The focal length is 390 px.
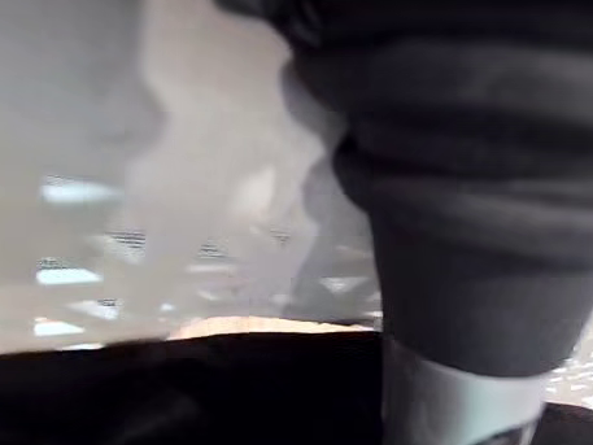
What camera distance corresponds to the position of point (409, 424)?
0.071 meters

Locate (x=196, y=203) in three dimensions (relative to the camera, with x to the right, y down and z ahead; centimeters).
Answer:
(-1.7, -0.3, 6.8)

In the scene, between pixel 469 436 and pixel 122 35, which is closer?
pixel 122 35

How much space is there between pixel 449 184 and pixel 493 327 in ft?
0.080

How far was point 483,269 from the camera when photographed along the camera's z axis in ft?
0.175

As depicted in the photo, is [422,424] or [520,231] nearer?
[520,231]

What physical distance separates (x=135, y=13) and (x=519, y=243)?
0.170ft

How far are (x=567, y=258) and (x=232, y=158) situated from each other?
4.9cm

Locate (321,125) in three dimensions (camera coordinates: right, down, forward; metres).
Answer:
(0.004, -0.015, 0.064)

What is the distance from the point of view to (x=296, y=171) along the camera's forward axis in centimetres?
6.7

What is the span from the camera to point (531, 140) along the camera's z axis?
45mm

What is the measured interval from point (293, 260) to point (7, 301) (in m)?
0.054

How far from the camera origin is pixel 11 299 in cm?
7.2

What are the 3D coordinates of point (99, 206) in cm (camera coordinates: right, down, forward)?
(-3.1, -0.2, 6.4)

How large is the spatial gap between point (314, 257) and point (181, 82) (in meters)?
0.045

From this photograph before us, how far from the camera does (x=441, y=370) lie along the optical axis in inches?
2.50

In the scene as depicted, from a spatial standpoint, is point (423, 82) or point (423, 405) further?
point (423, 405)

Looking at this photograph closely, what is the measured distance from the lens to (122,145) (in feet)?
0.175

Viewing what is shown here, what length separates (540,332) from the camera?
5.9 centimetres

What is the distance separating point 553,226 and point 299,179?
3.8cm

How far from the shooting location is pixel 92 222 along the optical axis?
6.5cm
